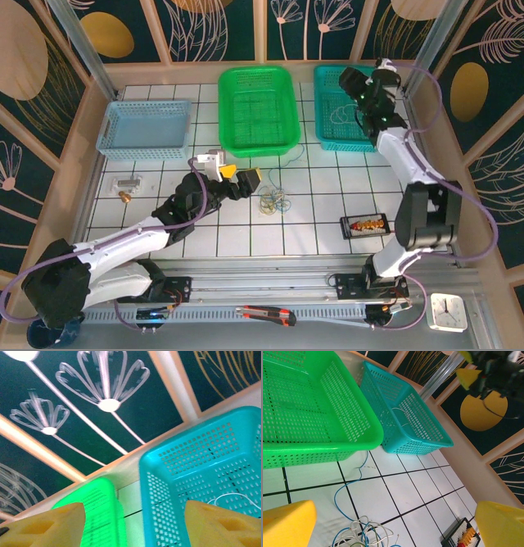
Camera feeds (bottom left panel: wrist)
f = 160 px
please estimate depth for the teal basket at (163,473)
A) 80.3 centimeters
B) 40.1 centimeters
B
Estimate the true distance between the spot at pixel (141,358) and the teal basket at (163,473).
A) 25.8 centimeters
B) 44.6 centimeters
C) 133.7 centimeters
D) 77.3 centimeters
A
the depth at the spot at pixel (160,432)?
A) 10.4 centimeters
B) 20.1 centimeters
C) 39.0 centimeters
D) 5.4 centimeters
C
